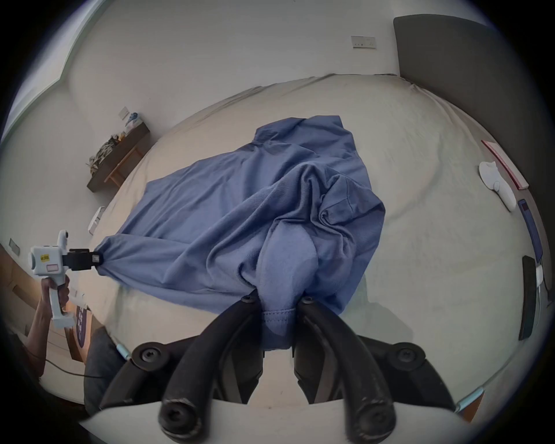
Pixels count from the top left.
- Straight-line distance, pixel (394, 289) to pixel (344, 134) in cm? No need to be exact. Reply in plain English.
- About 29 centimeters apart.
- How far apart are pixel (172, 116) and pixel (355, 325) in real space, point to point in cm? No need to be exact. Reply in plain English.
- ~180 centimeters
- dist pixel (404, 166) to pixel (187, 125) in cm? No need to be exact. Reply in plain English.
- That's roughly 121 centimeters.
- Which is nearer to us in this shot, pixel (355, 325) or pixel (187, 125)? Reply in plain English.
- Pixel (355, 325) is closer.
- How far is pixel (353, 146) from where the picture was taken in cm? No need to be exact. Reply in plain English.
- Depth: 27 centimeters.
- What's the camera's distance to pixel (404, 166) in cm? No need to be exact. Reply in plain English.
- That's 23 centimeters.
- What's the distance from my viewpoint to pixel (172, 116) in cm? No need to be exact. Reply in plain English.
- The depth is 111 centimeters.
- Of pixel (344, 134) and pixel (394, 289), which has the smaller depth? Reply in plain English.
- I'd say pixel (394, 289).
